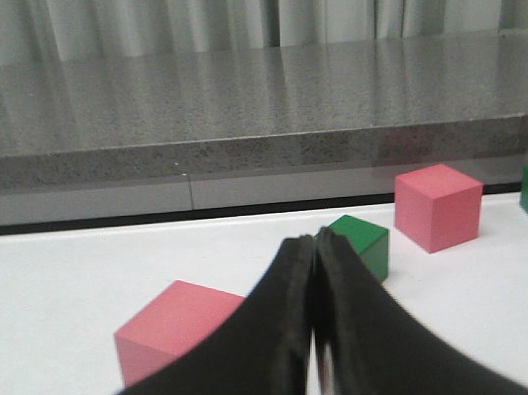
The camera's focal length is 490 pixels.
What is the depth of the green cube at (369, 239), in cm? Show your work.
Real size ≈ 5.5 cm
Opposite edges: (346, 215), (389, 261)
Size in the image = √((389 - 346)² + (261 - 215)²) = 63 px
Depth = focal length · real size / size in the image = 490 · 5.5 / 63 = 42.8 cm
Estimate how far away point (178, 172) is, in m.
0.52
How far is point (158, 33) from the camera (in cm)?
103.4
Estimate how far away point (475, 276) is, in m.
0.42
